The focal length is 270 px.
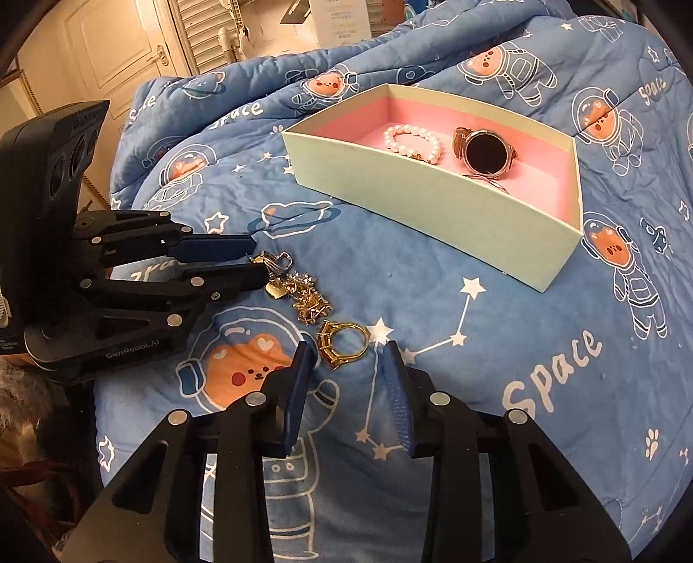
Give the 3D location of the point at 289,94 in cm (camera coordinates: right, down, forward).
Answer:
(-6.7, -22.0, 25.8)

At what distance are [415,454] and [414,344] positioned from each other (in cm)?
5.9

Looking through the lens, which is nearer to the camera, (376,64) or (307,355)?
(307,355)

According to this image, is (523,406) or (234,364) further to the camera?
(234,364)

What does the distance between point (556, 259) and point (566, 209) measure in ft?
0.203

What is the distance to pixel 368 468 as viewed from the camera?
88 millimetres

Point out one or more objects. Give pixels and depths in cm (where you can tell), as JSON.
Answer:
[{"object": "gold ring", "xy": [344, 342]}, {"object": "box", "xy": [433, 204], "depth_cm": 13.6}]

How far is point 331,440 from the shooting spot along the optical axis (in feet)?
0.316

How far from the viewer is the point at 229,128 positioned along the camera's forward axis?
25.5cm

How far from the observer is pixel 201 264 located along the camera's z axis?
0.528 ft

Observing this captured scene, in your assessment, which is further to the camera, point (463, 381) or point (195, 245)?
point (195, 245)

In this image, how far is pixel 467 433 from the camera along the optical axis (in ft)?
0.202

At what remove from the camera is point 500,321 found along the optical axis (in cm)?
11.7

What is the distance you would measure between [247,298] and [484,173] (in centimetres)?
19.8

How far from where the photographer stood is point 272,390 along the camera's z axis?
8.2cm

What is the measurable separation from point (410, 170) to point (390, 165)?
0.040ft

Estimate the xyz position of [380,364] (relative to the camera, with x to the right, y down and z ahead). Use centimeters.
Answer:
(1.6, 3.9, 11.6)

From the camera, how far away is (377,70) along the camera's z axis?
244mm
